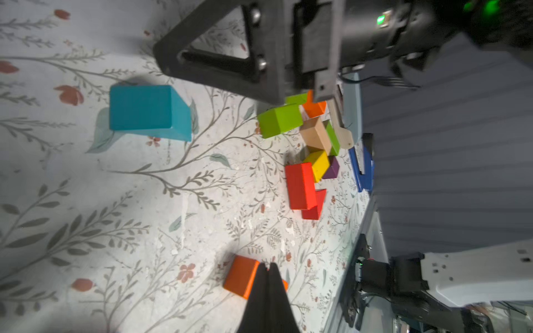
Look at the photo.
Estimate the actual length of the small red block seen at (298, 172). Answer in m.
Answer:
0.058 m
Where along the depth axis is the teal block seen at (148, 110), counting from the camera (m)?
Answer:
0.125 m
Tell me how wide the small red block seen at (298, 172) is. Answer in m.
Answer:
0.038 m
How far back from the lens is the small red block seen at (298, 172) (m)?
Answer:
0.257 m
